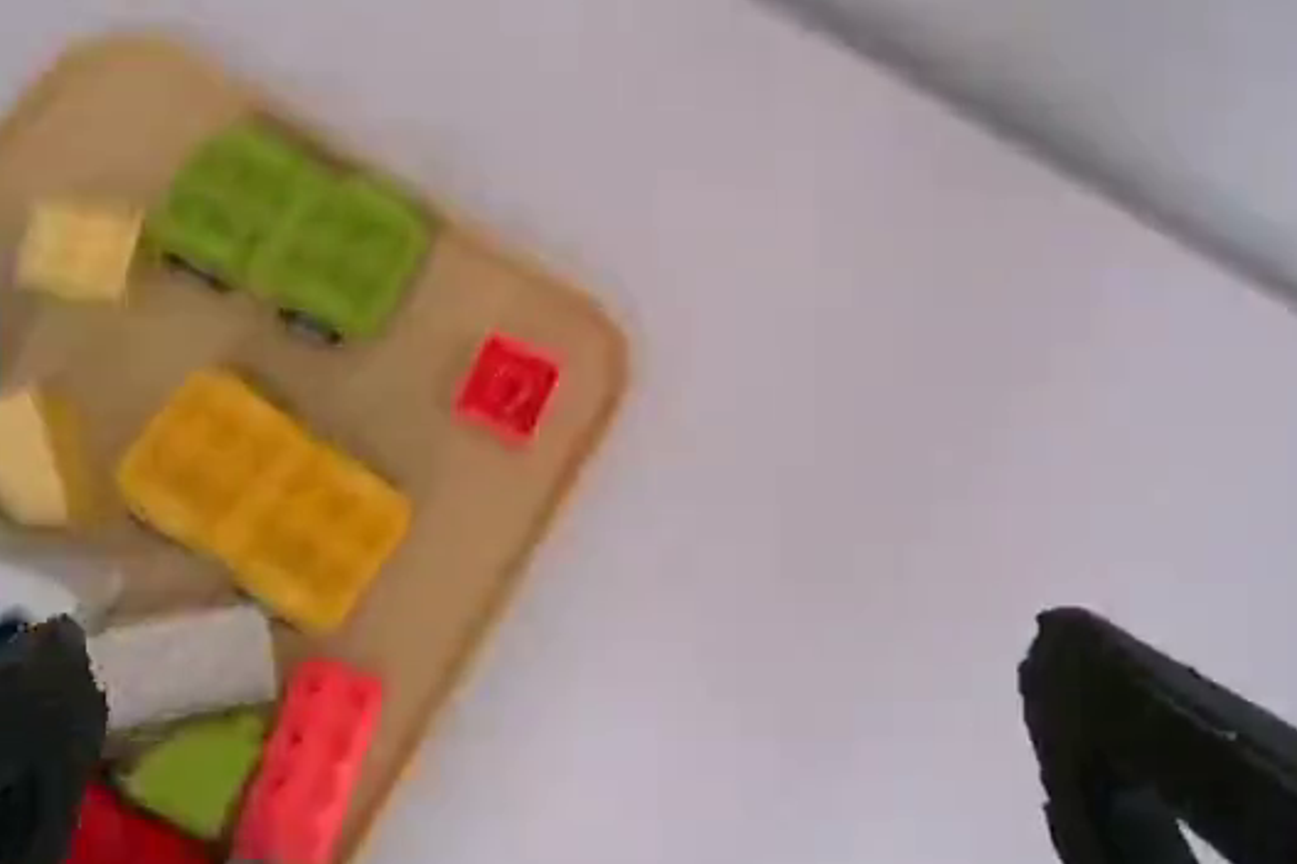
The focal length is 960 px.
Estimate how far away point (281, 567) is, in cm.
33.6
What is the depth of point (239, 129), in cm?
38.7
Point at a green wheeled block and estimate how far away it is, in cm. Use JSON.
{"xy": [294, 230], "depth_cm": 37.6}
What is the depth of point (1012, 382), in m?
0.413
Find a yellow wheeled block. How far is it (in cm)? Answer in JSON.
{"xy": [264, 500], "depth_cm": 34.2}
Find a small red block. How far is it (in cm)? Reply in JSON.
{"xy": [508, 385], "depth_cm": 37.0}
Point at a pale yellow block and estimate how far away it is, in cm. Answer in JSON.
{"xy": [79, 249], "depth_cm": 37.0}
